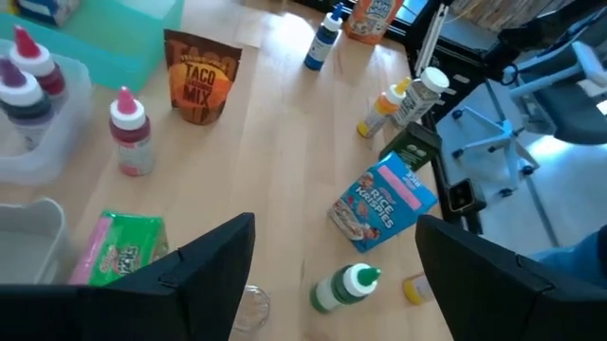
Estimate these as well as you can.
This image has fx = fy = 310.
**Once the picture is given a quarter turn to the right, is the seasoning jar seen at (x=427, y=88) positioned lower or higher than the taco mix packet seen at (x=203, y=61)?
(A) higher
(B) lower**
(B)

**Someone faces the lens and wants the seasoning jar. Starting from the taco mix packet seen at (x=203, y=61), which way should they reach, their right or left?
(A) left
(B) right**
(A)

